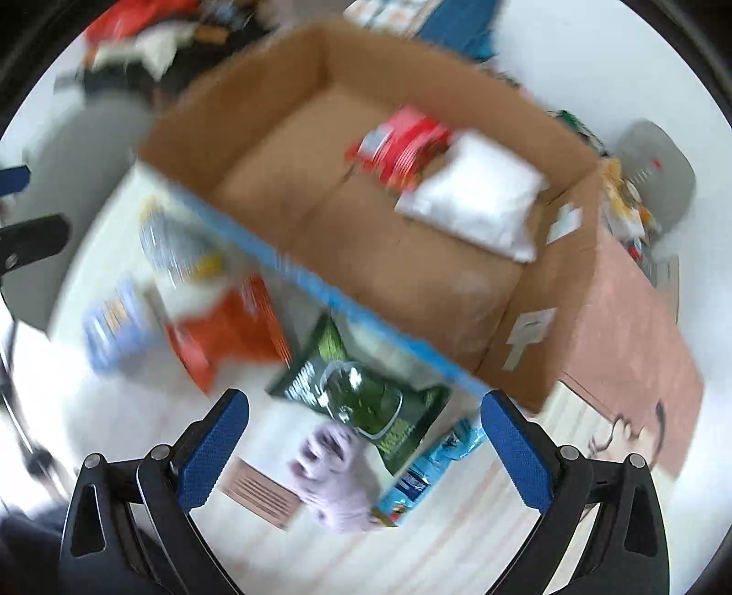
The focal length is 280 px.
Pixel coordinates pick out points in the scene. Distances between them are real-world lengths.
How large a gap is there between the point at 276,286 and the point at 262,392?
86mm

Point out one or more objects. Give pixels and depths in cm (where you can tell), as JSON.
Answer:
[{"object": "cardboard box", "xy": [540, 320]}, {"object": "dark green bag", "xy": [361, 389]}, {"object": "white pouch", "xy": [480, 197], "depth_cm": 21.7}, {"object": "red packet", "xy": [401, 145], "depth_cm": 23.4}]

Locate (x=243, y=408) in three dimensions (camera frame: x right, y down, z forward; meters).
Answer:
(-0.048, 0.038, 0.097)

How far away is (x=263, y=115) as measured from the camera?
229 millimetres

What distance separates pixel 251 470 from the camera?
20.0cm

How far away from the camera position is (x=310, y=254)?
22.4 cm

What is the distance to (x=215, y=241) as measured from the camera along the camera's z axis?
0.721 ft

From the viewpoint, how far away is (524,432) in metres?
0.074

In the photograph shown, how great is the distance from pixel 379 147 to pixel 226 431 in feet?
0.825

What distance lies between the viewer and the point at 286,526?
0.634ft

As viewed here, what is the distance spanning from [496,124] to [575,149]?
0.087 metres

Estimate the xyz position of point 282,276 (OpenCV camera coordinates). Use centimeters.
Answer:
(-6.9, -2.7, 22.2)

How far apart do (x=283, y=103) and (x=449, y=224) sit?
0.221 meters

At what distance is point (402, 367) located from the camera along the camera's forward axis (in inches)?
8.68

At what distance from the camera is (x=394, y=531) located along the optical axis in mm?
201
